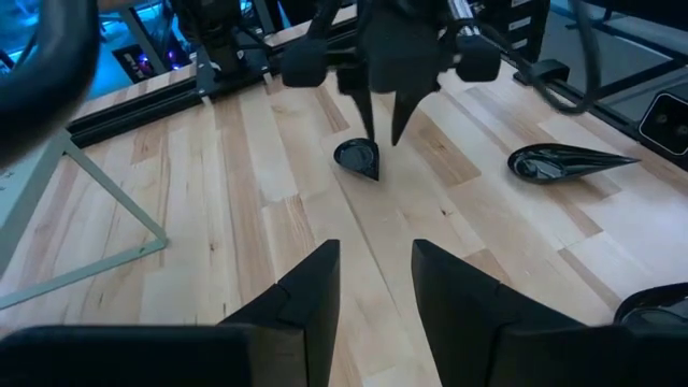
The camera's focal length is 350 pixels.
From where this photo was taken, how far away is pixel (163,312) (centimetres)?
About 31.7 cm.
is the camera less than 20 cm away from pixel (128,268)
Nope.
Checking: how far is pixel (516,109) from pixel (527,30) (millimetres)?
About 385 mm.
